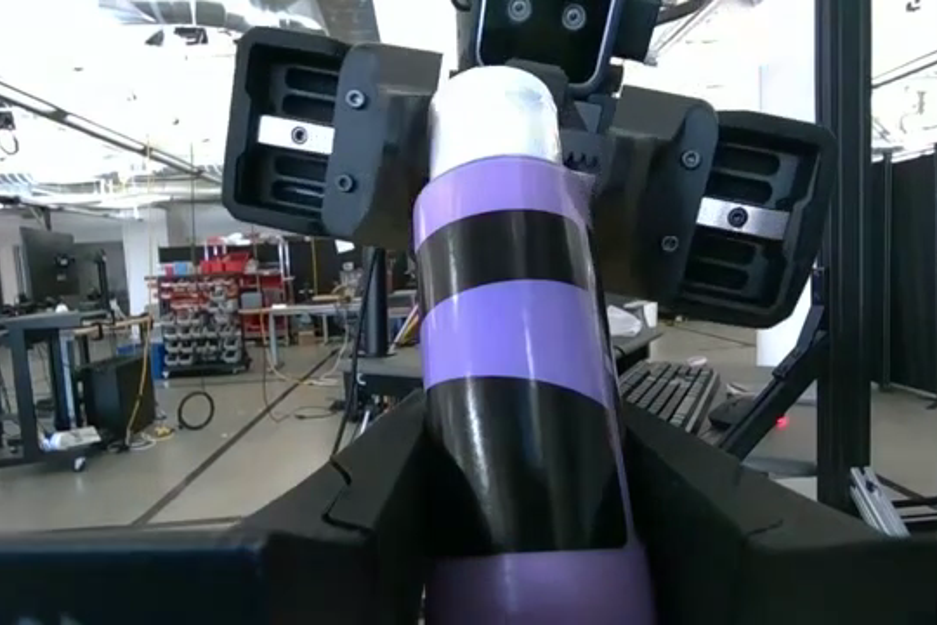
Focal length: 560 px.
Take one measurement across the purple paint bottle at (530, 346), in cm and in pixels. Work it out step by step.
Actual size ≈ 3.0 cm
Edges: (422, 350), (606, 344)
Size in pixels = √((606 - 422)² + (350 - 344)²) = 184 px
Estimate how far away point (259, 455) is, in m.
3.525
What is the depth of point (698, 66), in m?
4.115
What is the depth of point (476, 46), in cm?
19.3
